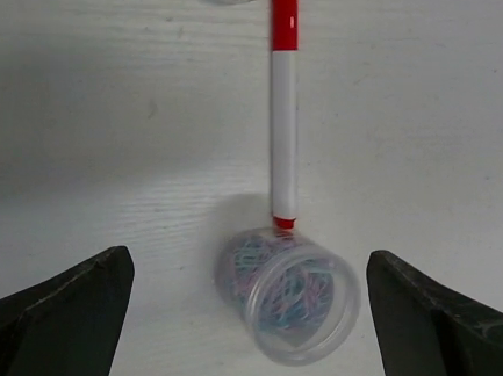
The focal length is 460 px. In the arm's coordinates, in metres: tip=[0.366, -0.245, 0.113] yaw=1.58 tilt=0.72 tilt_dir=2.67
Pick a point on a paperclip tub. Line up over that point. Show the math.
Paperclip tub: pixel (290, 294)
Where the gripper would land: (186, 196)
Error right in the picture ≈ 0.042 m
Error up in the picture ≈ -0.044 m
Picture right, in the arm's axes = (cos(yaw), sin(yaw)) = (cos(1.58), sin(1.58)) = (-0.009, 1.000)
Picture up, in the arm's axes = (-sin(yaw), cos(yaw)) = (-1.000, -0.009)
Move = error right × picture right + error up × picture up = 0.042 × (-0.009, 1.000) + (-0.044) × (-1.000, -0.009) = (0.044, 0.042) m
Goal = tip + move = (0.366, -0.245) + (0.044, 0.042) = (0.410, -0.203) m
Length of the move = √(0.044² + 0.042²) = 0.061 m
Lined up already (within 0.02 m)? 0.061 ≥ 0.02, so no
